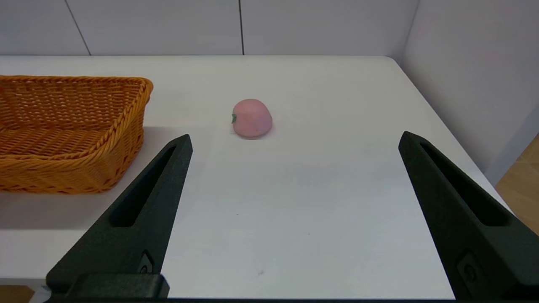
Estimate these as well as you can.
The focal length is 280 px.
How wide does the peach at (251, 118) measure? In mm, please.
approx. 63mm
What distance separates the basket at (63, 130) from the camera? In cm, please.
approx. 45cm
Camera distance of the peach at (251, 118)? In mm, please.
approx. 425mm
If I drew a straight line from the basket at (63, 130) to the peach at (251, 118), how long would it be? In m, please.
approx. 0.32m
